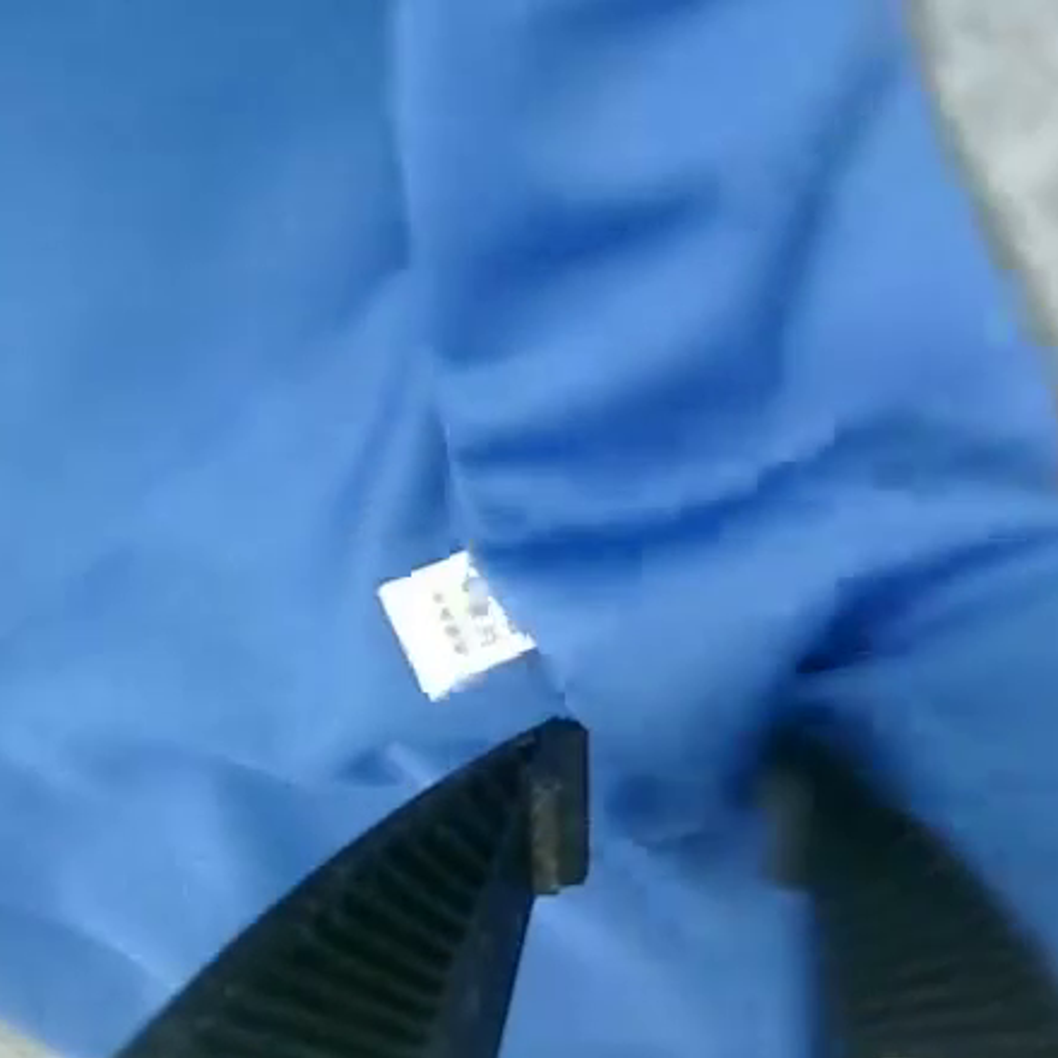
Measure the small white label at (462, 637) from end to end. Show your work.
Actual span ≈ 1.7 cm
Opposite edges: (426, 565), (482, 677)
Span in pixels = √((482 − 426)² + (677 − 565)²) = 125 px
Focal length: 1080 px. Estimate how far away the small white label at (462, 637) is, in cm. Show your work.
Distance = focal length × actual span / span in pixels = 1080 × 1.7 / 125 = 14.7 cm
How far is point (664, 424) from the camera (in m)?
0.129
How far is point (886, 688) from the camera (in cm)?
14.0
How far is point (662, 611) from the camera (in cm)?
13.6
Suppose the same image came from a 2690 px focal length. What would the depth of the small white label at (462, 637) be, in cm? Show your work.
Distance = focal length × actual span / span in pixels = 2690 × 1.7 / 125 = 36.6 cm
